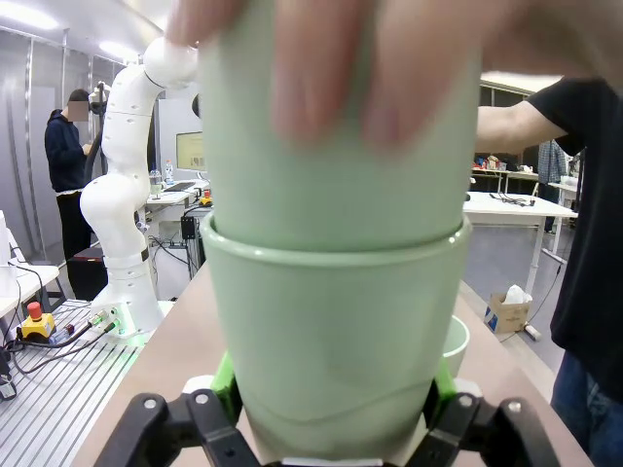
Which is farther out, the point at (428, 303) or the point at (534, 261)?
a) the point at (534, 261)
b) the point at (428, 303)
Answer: a
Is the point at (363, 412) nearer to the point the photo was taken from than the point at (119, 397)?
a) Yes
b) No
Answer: a
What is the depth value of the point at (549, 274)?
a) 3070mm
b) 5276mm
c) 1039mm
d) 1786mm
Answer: a
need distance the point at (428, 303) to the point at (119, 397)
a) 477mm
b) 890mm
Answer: a
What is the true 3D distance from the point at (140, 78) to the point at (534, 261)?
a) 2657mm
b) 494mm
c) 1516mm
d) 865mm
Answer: a
